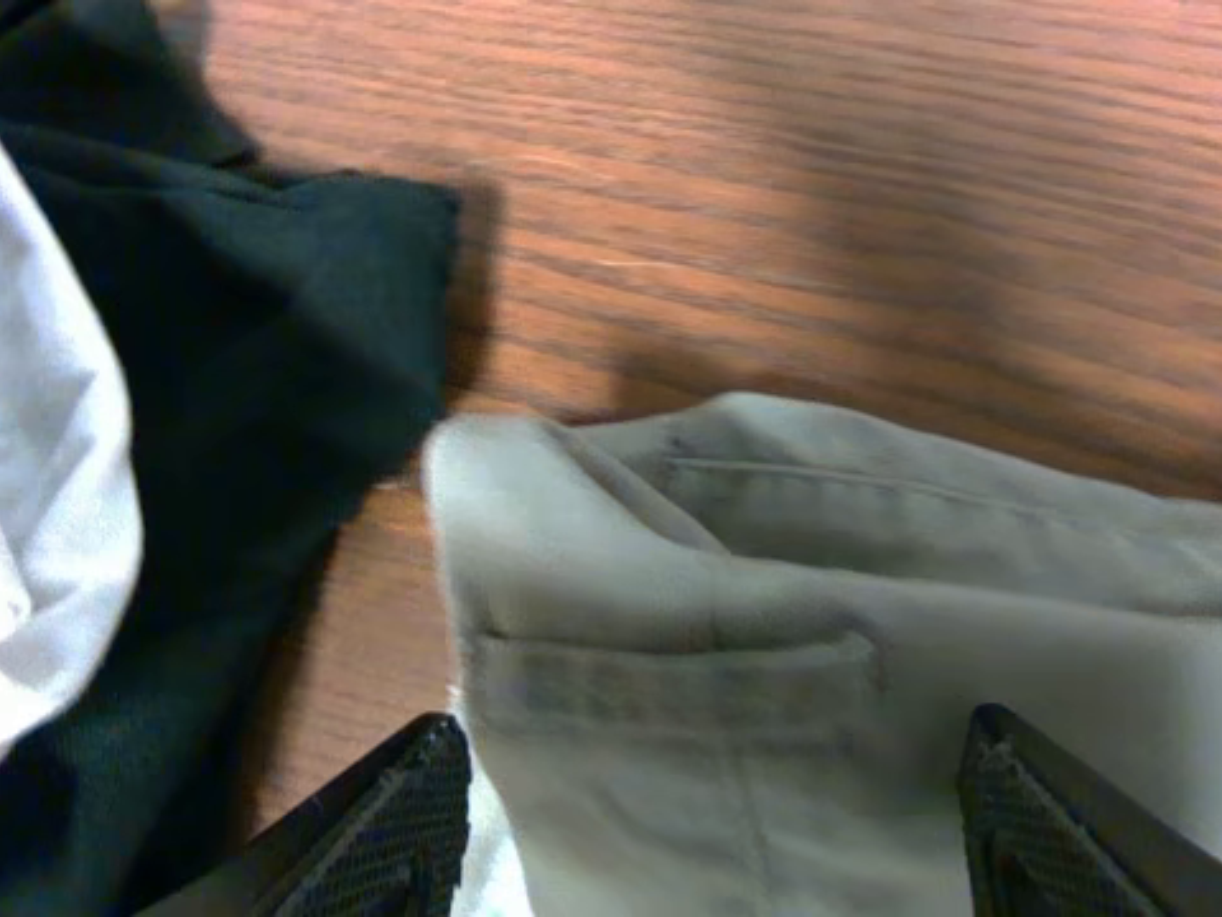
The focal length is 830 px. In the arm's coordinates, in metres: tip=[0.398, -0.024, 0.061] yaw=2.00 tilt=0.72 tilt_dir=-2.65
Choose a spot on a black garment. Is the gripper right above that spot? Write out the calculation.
Black garment: pixel (263, 284)
Where the gripper would land: (709, 725)
Gap right in the image ~ -0.081 m
Gap up in the image ~ 0.078 m
Image right, in the arm's axes = (cos(yaw), sin(yaw)) = (cos(2.00), sin(2.00)) = (-0.416, 0.909)
Image up, in the arm's axes = (-sin(yaw), cos(yaw)) = (-0.909, -0.416)
Move = gap right * image right + gap up * image up = -0.081 * (-0.416, 0.909) + 0.078 * (-0.909, -0.416) = (-0.037, -0.106) m
New position = tip + move = (0.398, -0.024) + (-0.037, -0.106) = (0.361, -0.130) m
Distance to move = sqrt((-0.037)**2 + (-0.106)**2) = 0.112 m
Lined up (within 0.02 m)? 0.112 >= 0.02, so no
